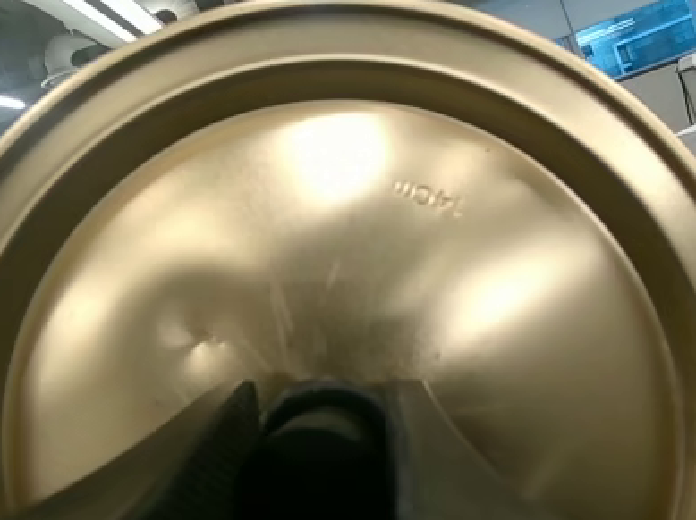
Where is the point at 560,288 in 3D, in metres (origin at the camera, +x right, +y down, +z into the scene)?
(0.044, 0.006, 0.141)

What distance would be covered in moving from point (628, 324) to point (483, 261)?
0.106 feet

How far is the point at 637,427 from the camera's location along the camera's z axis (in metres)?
0.139

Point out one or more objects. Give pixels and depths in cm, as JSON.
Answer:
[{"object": "lid", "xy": [403, 238], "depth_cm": 14.6}]

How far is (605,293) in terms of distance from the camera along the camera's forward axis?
0.460 feet

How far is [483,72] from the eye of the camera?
0.138 meters

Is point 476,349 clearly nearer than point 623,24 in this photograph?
Yes

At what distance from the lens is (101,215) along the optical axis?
0.153 meters

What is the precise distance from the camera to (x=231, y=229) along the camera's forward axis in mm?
149

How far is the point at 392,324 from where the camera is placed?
145 millimetres

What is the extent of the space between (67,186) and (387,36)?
73 mm

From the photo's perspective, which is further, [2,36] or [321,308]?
[2,36]

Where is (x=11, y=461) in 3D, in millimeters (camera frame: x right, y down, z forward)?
(-71, 42, 152)

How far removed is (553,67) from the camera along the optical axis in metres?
0.137

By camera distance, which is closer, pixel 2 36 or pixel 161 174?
pixel 161 174

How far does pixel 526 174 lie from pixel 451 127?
1.9 centimetres

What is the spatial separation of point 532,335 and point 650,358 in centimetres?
2.5

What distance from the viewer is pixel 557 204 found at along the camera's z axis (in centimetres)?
14.3
